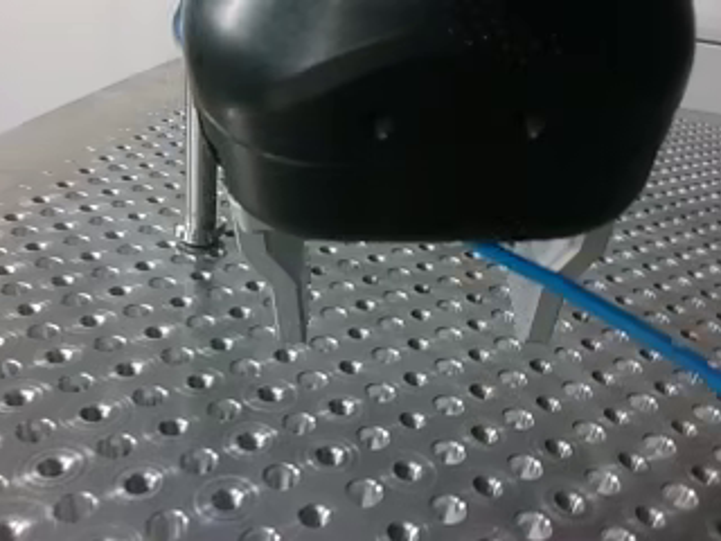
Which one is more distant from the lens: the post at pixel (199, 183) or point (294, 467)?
The post at pixel (199, 183).
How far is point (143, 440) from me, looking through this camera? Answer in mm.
167 mm.
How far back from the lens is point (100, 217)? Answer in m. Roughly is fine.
0.28 m.
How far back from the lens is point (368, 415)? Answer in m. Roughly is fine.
0.19 m.
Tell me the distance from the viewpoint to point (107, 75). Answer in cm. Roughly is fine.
121 cm.
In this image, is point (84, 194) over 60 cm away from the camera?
No.
